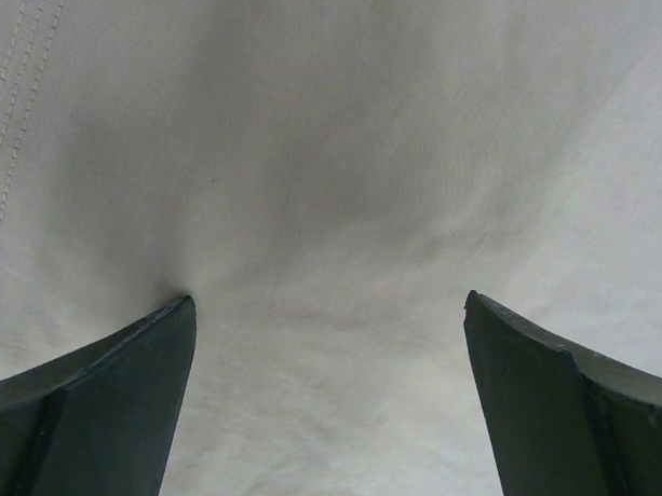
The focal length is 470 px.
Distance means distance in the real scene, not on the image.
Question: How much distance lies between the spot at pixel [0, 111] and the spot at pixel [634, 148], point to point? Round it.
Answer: 20 cm

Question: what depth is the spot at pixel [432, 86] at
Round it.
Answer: 14 cm

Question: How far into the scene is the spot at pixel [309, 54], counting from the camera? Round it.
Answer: 12 cm

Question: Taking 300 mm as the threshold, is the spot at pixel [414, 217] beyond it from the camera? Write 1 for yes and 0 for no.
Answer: 0

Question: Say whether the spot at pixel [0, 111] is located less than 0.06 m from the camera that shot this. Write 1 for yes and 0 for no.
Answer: 0

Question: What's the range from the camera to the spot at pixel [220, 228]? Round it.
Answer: 14 cm

